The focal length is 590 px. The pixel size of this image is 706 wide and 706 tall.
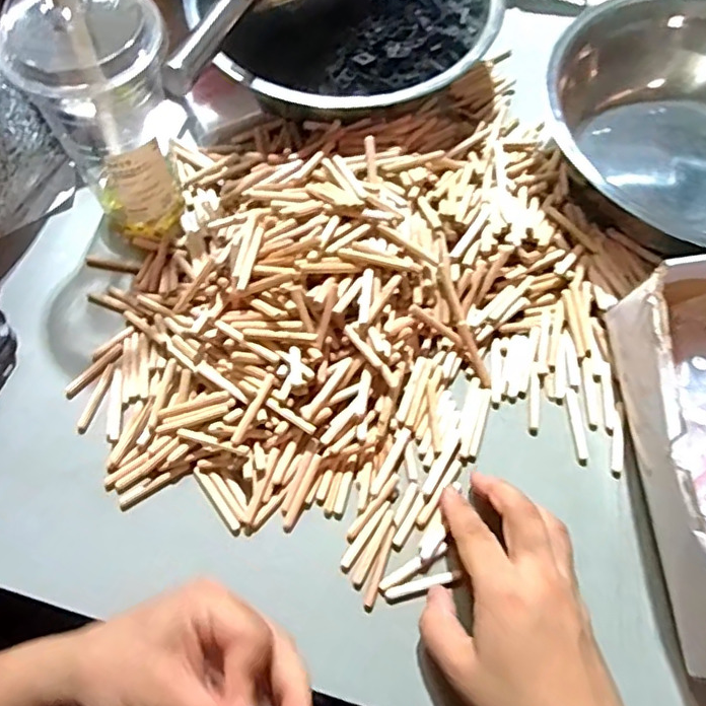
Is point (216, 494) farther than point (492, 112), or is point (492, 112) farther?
point (492, 112)

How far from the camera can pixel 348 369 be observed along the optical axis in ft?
1.29

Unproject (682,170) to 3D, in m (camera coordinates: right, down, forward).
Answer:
(0.268, -0.149, 0.514)

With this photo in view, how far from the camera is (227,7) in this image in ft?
1.30

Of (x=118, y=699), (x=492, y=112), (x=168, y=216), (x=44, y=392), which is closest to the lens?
(x=118, y=699)

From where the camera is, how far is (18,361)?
40.7 cm

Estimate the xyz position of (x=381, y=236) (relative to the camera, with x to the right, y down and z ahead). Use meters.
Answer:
(0.019, -0.079, 0.410)

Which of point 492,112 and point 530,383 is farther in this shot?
point 492,112

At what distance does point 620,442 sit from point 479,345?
111 mm

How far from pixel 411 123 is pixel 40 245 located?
311mm

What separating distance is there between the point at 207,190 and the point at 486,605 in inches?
14.20

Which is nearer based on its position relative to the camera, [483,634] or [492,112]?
[483,634]

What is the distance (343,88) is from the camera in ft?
1.46

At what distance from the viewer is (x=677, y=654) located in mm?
357

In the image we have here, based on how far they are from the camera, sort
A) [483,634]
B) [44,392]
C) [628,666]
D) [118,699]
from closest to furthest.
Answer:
[118,699] < [483,634] < [628,666] < [44,392]

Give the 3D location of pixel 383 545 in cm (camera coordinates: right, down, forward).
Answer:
(1.9, 12.1, 37.2)

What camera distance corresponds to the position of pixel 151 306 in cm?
41.8

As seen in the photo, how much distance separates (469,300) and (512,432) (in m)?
0.10

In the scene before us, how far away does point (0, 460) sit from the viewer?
0.38 meters

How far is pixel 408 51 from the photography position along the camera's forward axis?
45.2 centimetres

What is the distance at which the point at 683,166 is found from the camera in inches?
20.16

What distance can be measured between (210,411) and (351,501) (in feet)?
0.35
